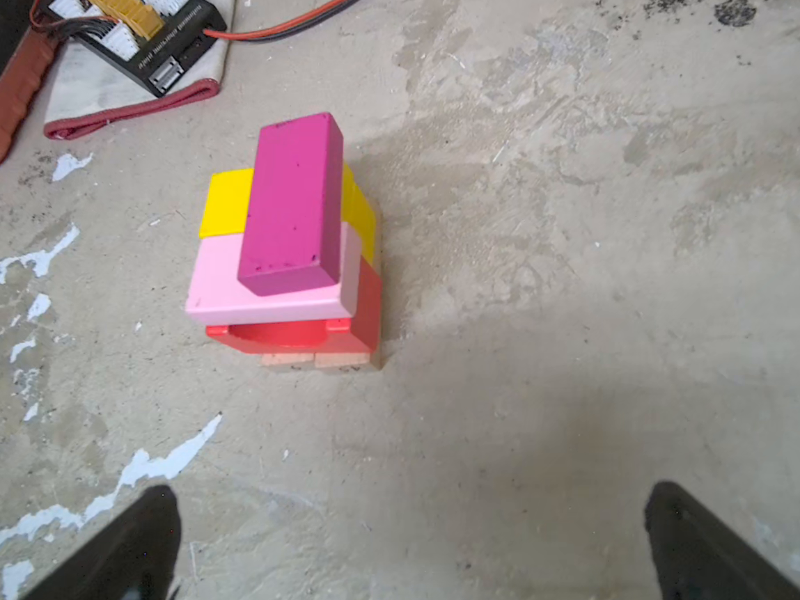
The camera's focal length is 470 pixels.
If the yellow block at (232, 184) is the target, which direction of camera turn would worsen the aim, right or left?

right

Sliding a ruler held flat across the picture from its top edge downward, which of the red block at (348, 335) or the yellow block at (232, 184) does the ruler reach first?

the yellow block

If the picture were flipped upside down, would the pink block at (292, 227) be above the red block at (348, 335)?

no

